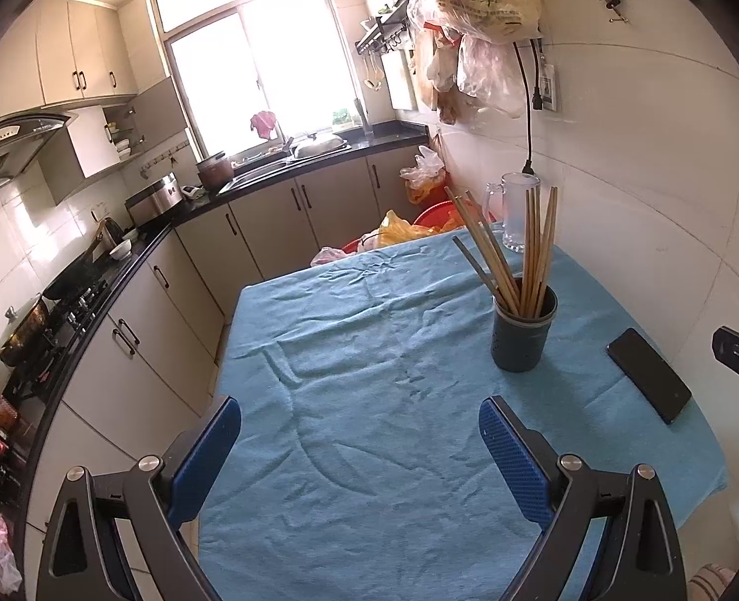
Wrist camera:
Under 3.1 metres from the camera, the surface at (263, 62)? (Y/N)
Y.
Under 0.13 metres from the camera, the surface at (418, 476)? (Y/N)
N.
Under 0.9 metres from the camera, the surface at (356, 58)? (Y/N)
N.
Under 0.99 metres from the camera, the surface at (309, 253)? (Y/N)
N.
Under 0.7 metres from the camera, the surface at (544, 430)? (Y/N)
Y.
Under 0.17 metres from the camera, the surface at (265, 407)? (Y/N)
N.
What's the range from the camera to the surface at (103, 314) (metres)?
Roughly 0.740 metres.
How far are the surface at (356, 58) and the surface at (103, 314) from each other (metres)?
Roughly 1.877 metres.
